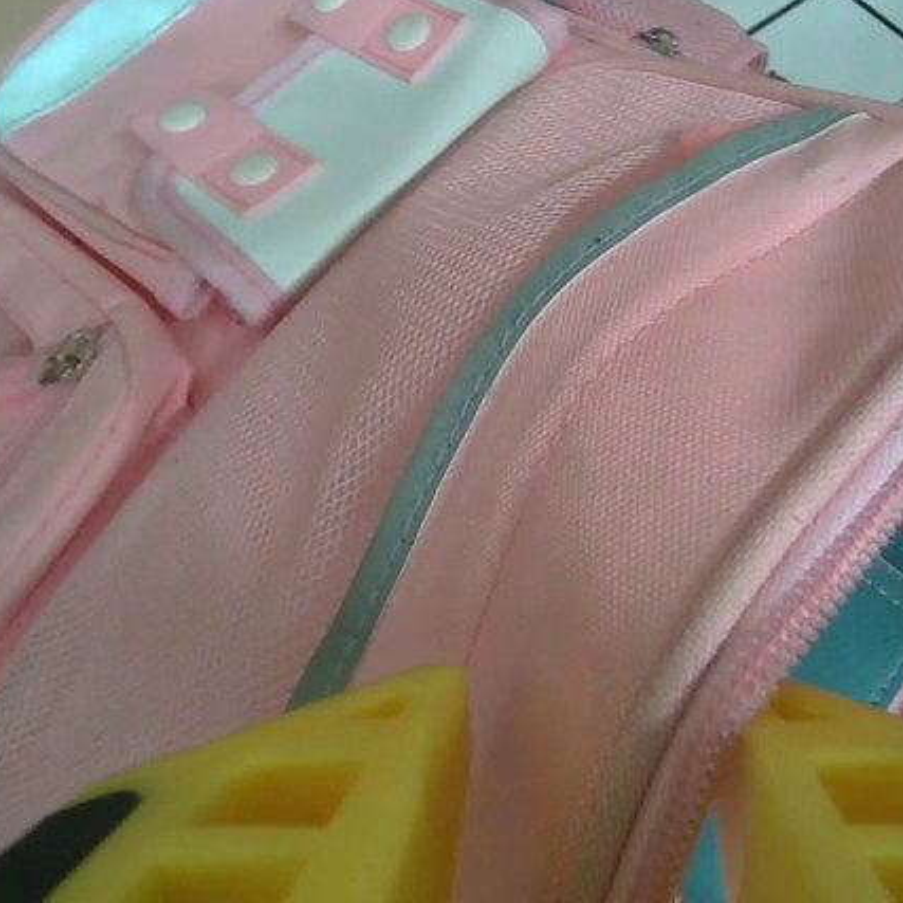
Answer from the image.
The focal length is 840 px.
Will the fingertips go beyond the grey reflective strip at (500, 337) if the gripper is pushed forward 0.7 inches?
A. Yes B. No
B
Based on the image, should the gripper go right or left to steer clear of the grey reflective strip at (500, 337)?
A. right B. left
A
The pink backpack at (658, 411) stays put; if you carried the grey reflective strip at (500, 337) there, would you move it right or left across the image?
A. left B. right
B
